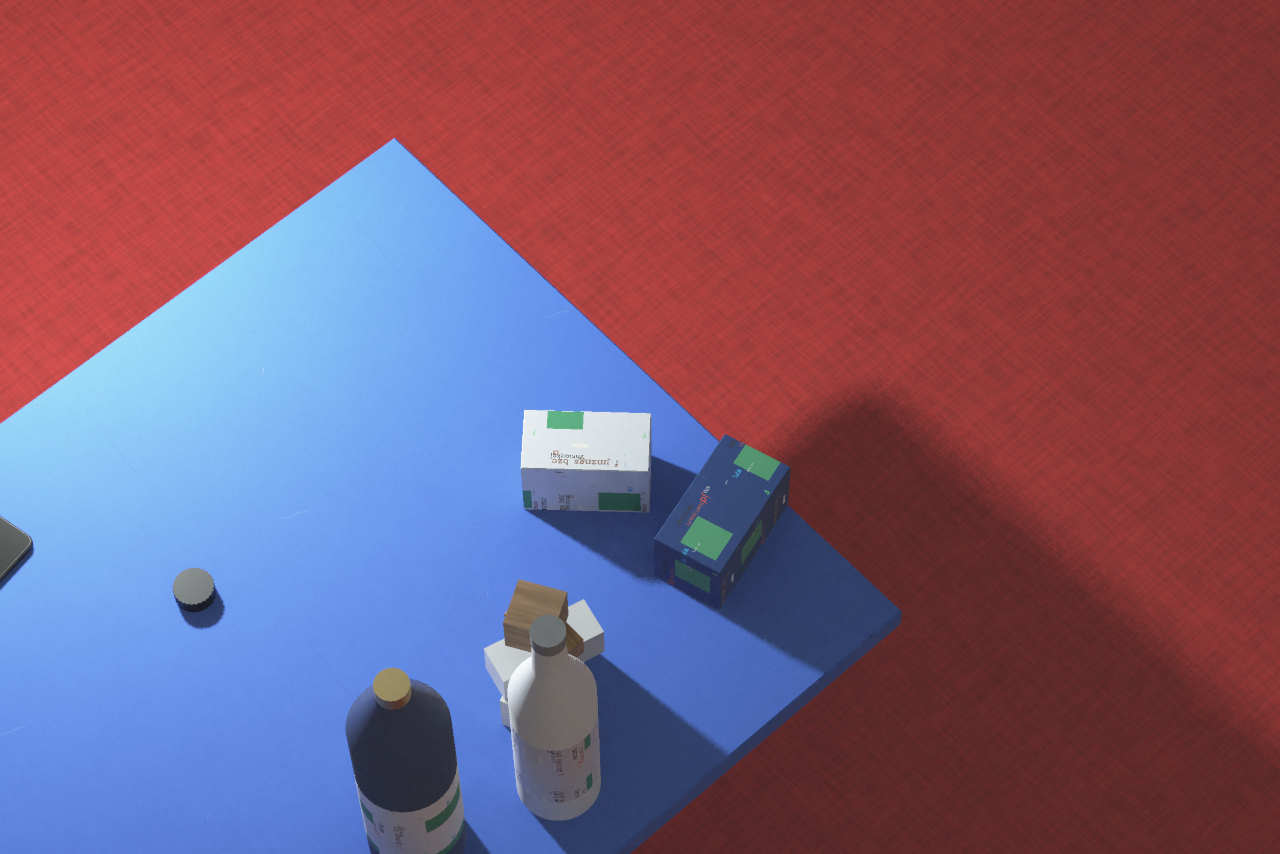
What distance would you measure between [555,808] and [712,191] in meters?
1.28

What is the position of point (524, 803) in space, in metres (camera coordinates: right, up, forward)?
(-0.103, -0.336, 2.887)

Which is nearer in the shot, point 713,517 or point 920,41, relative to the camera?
point 713,517

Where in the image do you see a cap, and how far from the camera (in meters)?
(194,590), 2.985 meters

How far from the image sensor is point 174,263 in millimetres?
3921

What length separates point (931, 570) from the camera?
3.70 m

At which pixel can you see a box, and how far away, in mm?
(721, 521), 2952 mm

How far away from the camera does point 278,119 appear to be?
13.216 feet

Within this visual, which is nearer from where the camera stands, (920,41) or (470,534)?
(470,534)

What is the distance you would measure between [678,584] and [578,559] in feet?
0.32

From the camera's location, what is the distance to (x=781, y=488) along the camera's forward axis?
117.63 inches

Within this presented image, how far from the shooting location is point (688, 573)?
116.60 inches

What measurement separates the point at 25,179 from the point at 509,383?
110.8 cm

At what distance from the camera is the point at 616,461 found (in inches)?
117.26

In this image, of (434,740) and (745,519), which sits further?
(745,519)

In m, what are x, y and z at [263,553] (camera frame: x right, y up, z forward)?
(-0.352, -0.118, 3.022)

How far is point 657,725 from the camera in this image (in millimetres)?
2930

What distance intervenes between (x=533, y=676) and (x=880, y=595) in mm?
435

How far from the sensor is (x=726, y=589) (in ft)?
9.76
